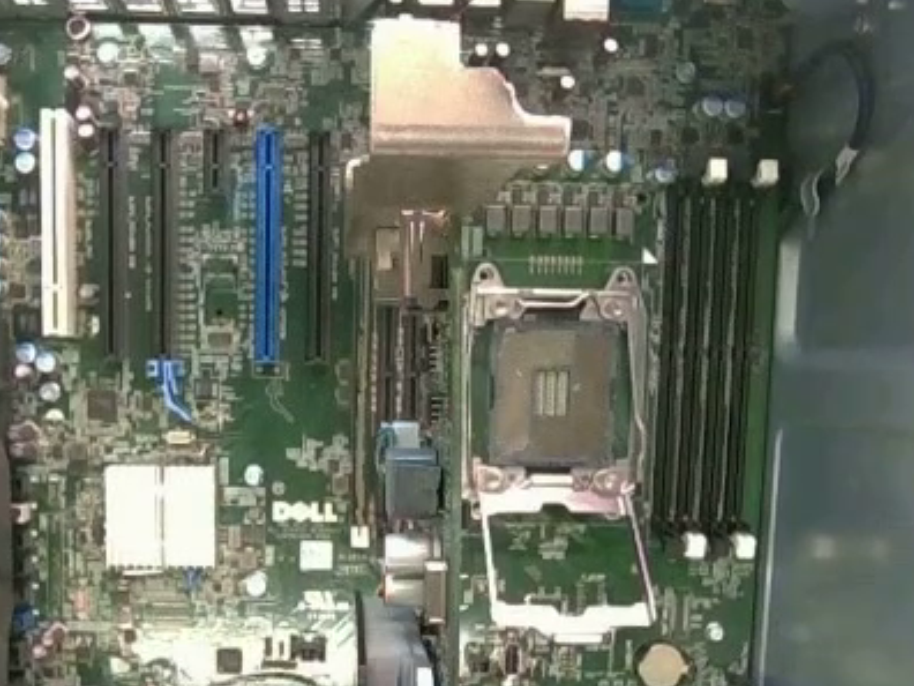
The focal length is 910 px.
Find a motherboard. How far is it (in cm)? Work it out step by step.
Position in the image: (335, 460)
Edges: (5, 347), (767, 347)
Size in the image = 767 - 5 = 762 px
Actual size ≈ 30.7 cm
Distance = focal length × actual size / size in the image = 910 × 30.7 / 762 = 36.7 cm
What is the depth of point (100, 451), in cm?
36.9
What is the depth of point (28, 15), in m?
0.347
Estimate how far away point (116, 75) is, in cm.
35.5
